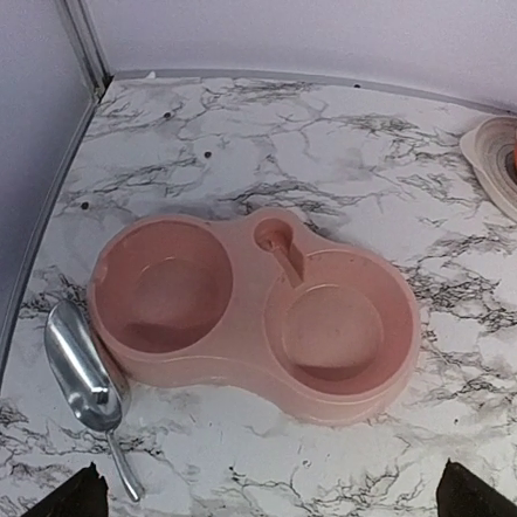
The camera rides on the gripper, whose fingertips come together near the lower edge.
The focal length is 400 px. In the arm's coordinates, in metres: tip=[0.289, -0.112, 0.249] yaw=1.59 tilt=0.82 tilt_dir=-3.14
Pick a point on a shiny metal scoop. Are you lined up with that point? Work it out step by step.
Shiny metal scoop: pixel (94, 388)
Spot straight below the gripper: (267, 459)
Gap right in the image: about -0.143 m
Gap up in the image: about 0.054 m
Image right, in the arm's axes = (cos(yaw), sin(yaw)) = (cos(1.59), sin(1.59)) = (-0.019, 1.000)
Image up, in the arm's axes = (-sin(yaw), cos(yaw)) = (-1.000, -0.019)
Move = gap right * image right + gap up * image up = -0.143 * (-0.019, 1.000) + 0.054 * (-1.000, -0.019) = (-0.051, -0.144) m
Goal = tip + move = (0.289, -0.112) + (-0.051, -0.144) = (0.238, -0.256) m
Distance to move = sqrt((-0.051)^2 + (-0.144)^2) = 0.153 m
Lined up (within 0.02 m)? 0.153 >= 0.02, so no
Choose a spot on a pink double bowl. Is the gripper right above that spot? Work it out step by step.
Pink double bowl: pixel (274, 310)
Spot straight below the gripper: (267, 459)
Gap right in the image: about 0.007 m
Gap up in the image: about 0.123 m
Image right, in the arm's axes = (cos(yaw), sin(yaw)) = (cos(1.59), sin(1.59)) = (-0.019, 1.000)
Image up, in the arm's axes = (-sin(yaw), cos(yaw)) = (-1.000, -0.019)
Move = gap right * image right + gap up * image up = 0.007 * (-0.019, 1.000) + 0.123 * (-1.000, -0.019) = (-0.123, 0.005) m
Goal = tip + move = (0.289, -0.112) + (-0.123, 0.005) = (0.166, -0.107) m
Distance to move = sqrt((-0.123)^2 + 0.005^2) = 0.123 m
Lined up (within 0.02 m)? 0.123 >= 0.02, so no
